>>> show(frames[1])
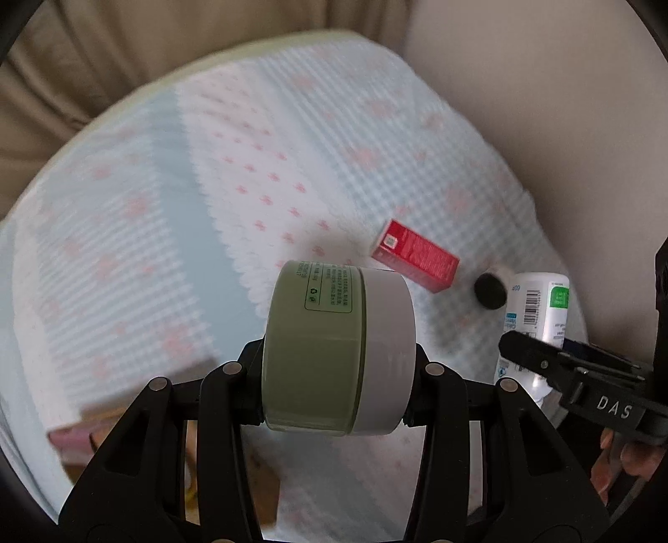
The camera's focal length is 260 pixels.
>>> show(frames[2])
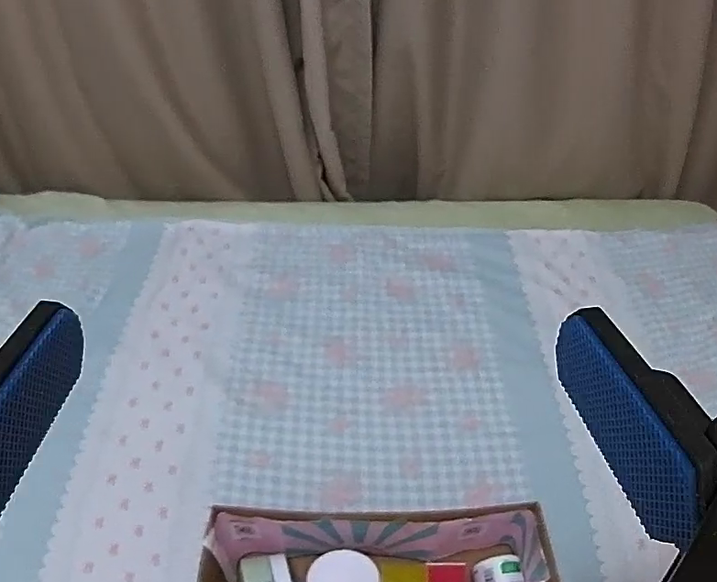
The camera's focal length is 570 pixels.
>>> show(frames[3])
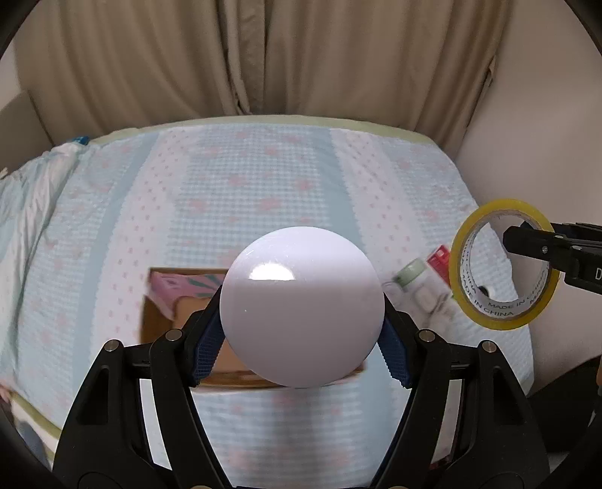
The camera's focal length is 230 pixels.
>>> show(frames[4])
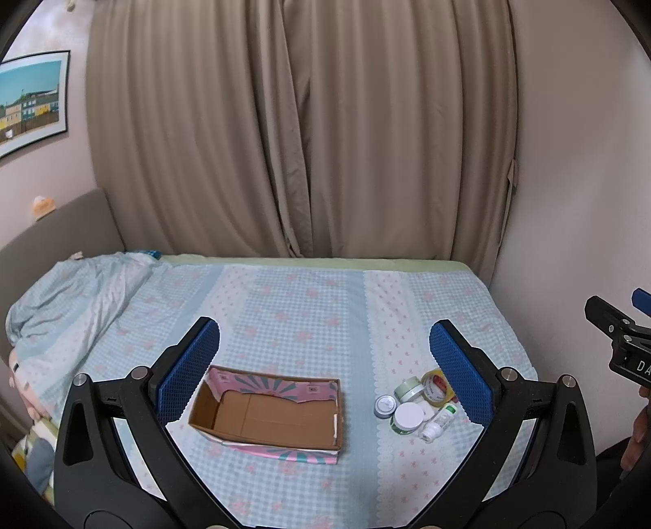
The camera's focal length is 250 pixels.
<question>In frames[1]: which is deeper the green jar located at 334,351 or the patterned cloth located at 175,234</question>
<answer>patterned cloth</answer>
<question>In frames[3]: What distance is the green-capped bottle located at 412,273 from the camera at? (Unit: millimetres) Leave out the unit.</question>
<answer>443</answer>
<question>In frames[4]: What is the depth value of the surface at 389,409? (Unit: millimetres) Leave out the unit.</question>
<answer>478</answer>
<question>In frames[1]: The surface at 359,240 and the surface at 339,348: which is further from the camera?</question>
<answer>surface at 359,240</answer>
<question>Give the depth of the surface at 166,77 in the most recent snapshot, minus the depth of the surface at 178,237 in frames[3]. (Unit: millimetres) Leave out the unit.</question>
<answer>297</answer>
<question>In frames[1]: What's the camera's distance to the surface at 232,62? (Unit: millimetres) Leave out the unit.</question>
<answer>402</answer>
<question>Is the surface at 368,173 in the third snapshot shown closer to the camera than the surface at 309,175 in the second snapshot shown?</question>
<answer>Yes.</answer>
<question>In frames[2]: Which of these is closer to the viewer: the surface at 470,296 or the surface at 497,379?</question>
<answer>surface at 497,379</answer>
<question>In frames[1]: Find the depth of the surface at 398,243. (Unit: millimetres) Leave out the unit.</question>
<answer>293</answer>
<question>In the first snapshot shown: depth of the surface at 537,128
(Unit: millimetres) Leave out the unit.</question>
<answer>377</answer>
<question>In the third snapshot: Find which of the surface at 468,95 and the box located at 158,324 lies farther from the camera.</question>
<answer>surface at 468,95</answer>
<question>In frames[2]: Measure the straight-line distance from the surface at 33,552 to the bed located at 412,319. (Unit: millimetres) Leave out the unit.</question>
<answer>586</answer>
